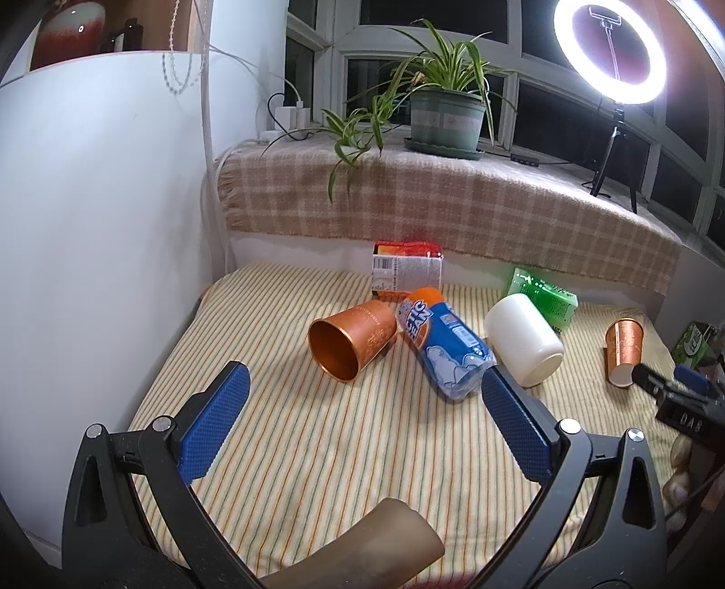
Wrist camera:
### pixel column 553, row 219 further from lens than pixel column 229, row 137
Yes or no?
No

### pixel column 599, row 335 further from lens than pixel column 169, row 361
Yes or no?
Yes

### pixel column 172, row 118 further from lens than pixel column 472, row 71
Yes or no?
No

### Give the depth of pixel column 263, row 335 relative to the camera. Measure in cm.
34.4 centimetres

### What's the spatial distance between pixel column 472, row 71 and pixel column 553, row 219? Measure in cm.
28.6 centimetres

